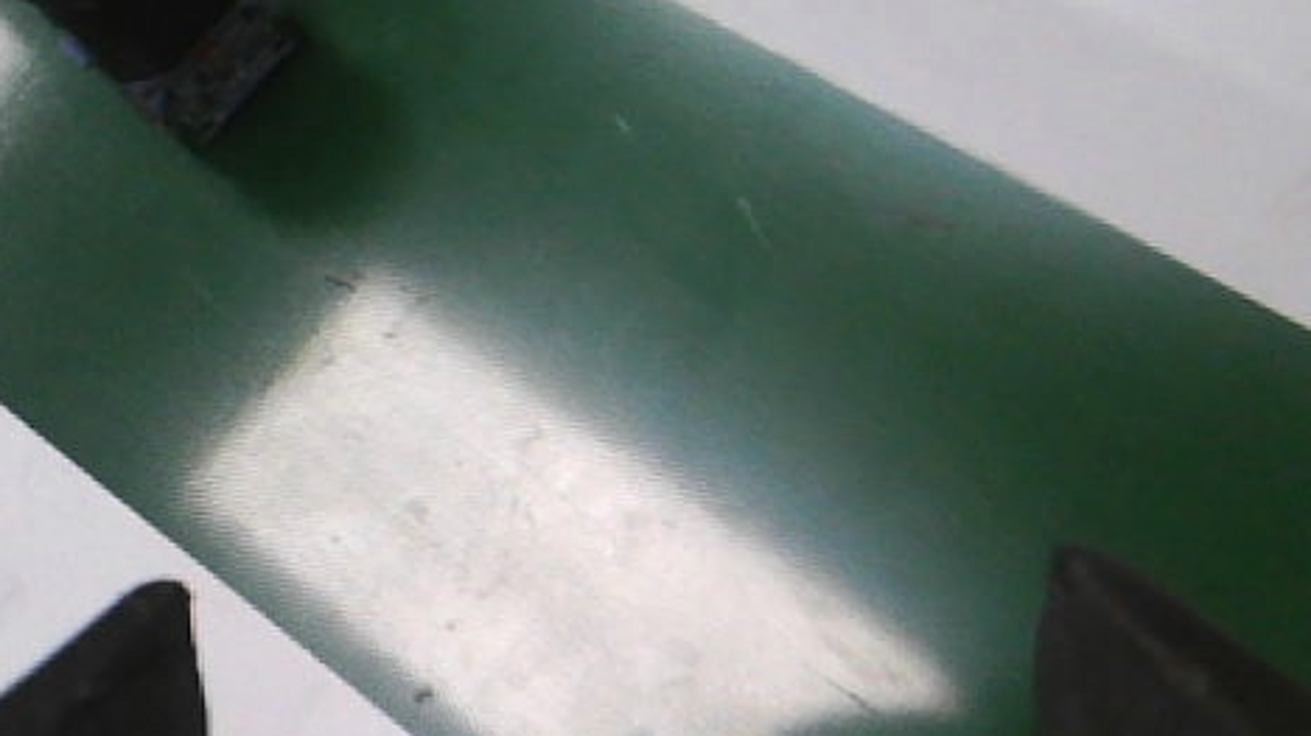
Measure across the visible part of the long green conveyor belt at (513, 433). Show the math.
Real size ≈ 14.4 cm
Opposite edges: (374, 699), (723, 35)
Size in pixels = sqrt((723 - 374)^2 + (699 - 35)^2) = 750 px
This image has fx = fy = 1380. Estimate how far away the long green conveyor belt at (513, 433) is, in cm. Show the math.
Distance from the camera = focal length * real size / size in pixels = 1380 * 14.4 / 750 = 26.5 cm
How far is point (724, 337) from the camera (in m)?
0.26
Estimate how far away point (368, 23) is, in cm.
29.5
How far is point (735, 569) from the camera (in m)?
0.24
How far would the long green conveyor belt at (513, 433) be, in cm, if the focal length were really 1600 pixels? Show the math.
Distance from the camera = focal length * real size / size in pixels = 1600 * 14.4 / 750 = 30.7 cm
